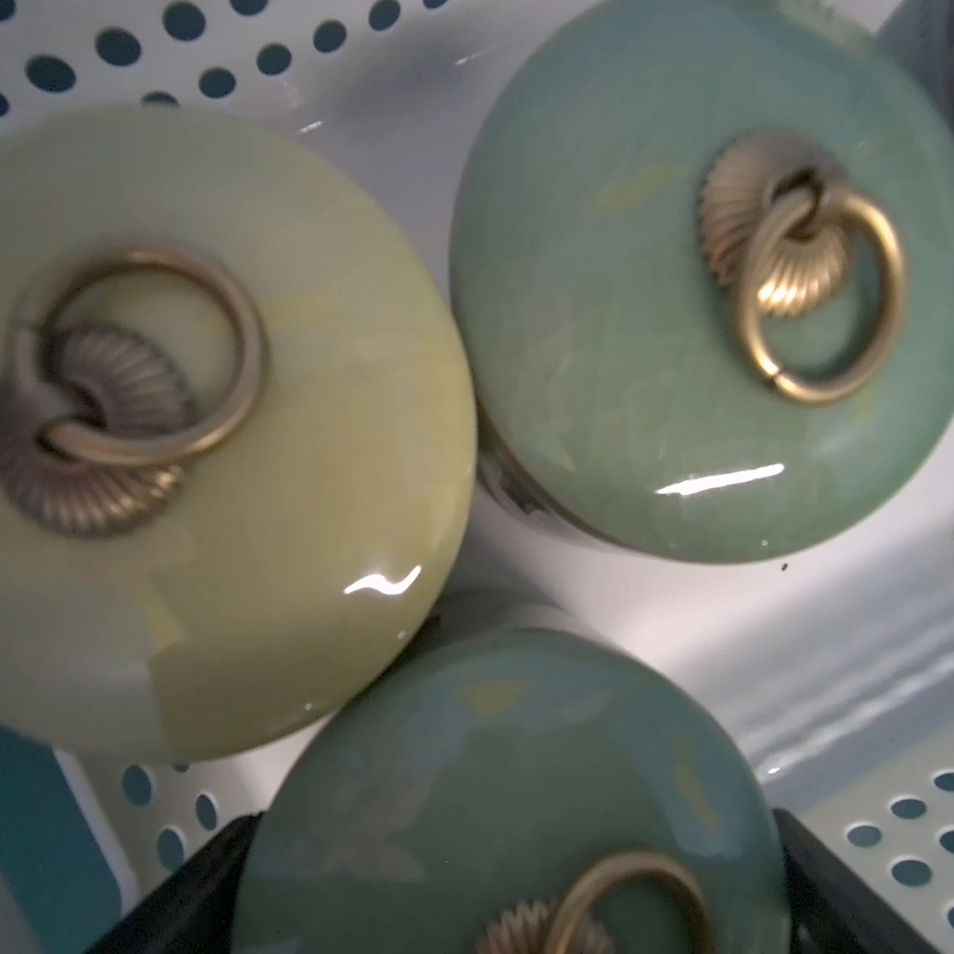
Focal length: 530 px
With a gradient filter shading the lower part of the frame, which of the pale yellow canister located at [152, 428] or the green tea canister located at [507, 794] receives heavier shading? the green tea canister
Reading this image like a line of Arabic text, which would you reach first, the green tea canister located at [507, 794] or the pale yellow canister located at [152, 428]? the green tea canister
To shift a digital zoom from framing the pale yellow canister located at [152, 428] to framing the green tea canister located at [507, 794], which horizontal direction must the view pan in the image, left or right? right
